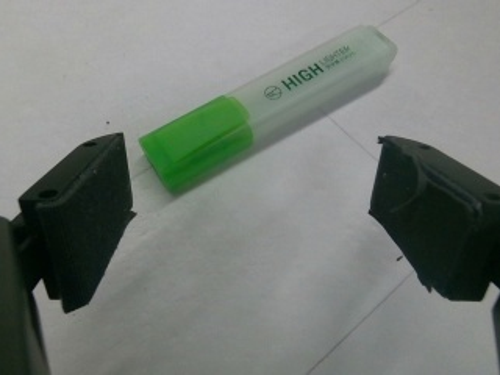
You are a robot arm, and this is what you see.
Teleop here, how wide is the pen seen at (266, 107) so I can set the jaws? 2.7 centimeters
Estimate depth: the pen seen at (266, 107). 13.6 centimeters
